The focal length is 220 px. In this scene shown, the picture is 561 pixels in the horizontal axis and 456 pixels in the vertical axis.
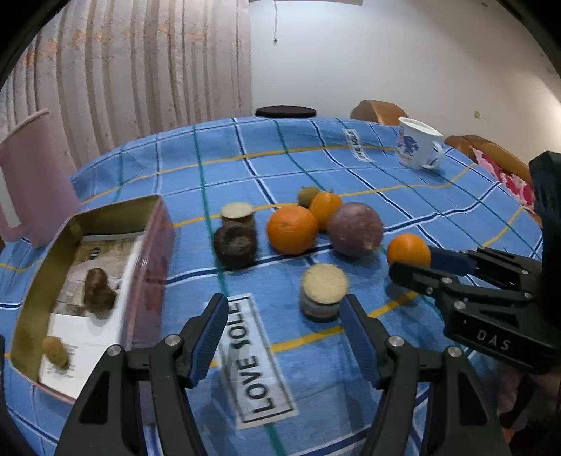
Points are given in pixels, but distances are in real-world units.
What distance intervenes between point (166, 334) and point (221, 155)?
310mm

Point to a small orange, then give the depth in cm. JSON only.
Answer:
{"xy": [407, 249], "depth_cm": 13.7}

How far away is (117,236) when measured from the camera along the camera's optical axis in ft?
0.67

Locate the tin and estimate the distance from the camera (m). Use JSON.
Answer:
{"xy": [156, 253], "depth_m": 0.156}

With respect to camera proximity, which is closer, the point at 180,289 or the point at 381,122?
the point at 180,289

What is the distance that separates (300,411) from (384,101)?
273.6 centimetres

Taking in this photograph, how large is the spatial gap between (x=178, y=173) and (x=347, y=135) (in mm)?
335

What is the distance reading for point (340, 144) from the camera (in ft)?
1.29

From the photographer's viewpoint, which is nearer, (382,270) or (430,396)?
(430,396)

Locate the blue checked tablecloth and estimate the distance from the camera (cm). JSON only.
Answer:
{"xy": [402, 171], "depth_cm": 35.9}

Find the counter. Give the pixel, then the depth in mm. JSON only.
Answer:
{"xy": [351, 168], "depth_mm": 343}

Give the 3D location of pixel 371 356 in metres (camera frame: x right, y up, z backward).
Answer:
(0.034, -0.044, -0.069)

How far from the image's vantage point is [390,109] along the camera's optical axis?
1151 millimetres

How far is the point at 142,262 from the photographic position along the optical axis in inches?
5.14

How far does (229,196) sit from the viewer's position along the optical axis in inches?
10.43

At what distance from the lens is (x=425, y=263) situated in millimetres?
137

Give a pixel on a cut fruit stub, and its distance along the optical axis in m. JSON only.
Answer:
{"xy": [324, 288], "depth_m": 0.136}

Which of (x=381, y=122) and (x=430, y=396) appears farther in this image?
(x=381, y=122)

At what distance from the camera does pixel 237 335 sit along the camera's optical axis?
13.6 cm

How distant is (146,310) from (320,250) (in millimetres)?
155

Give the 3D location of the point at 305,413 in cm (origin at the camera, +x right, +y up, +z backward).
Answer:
(1.3, -10.1, -9.7)

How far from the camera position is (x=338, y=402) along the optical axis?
0.10m
